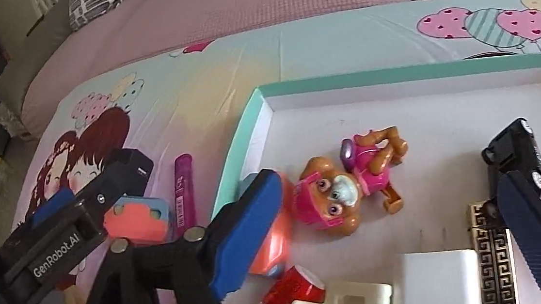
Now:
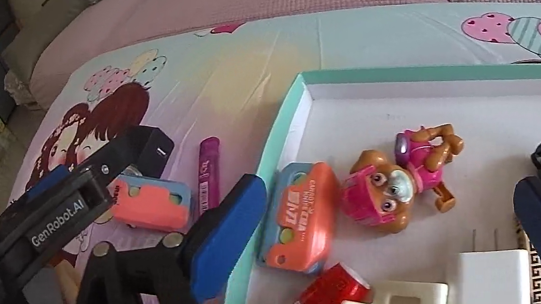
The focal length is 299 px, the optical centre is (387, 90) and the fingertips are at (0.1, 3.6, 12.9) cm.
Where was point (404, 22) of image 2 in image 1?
[361, 26]
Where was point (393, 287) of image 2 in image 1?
[340, 287]
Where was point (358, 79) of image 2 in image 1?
[311, 88]
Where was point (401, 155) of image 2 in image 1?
[346, 160]
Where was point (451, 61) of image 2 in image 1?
[405, 62]
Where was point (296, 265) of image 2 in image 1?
[257, 268]
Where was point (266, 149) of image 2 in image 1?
[227, 162]
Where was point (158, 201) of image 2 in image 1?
[140, 217]
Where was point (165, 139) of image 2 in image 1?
[144, 159]
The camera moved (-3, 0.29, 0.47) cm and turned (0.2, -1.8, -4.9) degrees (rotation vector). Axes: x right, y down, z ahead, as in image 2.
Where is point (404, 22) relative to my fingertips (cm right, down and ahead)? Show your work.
In image 1: (361, 26)
Lens distortion: small
Without the rotation = (361, 26) rotated by (-0.2, 1.8, 4.9) degrees = (376, 26)
Disparity in x = 376 - 404 = -28 px
Pixels from centre = 376 - 387 = -11 px
Depth = (focal length * move right - pixels from centre * move ahead) / disparity = (299 * (-3) - (-11) * 0.47) / (-28) = (-897 - (-5.17)) / (-28) = -891.83 / (-28) = 31.9 cm
Right of the camera ~ 1.9 cm
Down from the camera ~ -7.4 cm
Offset = (right, down, depth) - fingertips = (1.9, -7.4, 31.9) - (0.1, 3.6, 12.9) = (1.8, -11.0, 19.0) cm
If I closed now, would that point be between the fingertips? no
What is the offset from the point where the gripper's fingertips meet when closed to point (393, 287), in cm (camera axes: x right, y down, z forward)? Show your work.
In image 1: (340, 287)
Lens distortion: too large to triangulate
Depth ~ 11.9 cm
Right of the camera ~ 0.3 cm
Down from the camera ~ 9.3 cm
Offset = (right, down, depth) - fingertips = (0.3, 9.3, 11.9) - (0.1, 3.6, 12.9) = (0.2, 5.7, -1.0) cm
If I closed now, would that point be between the fingertips? no
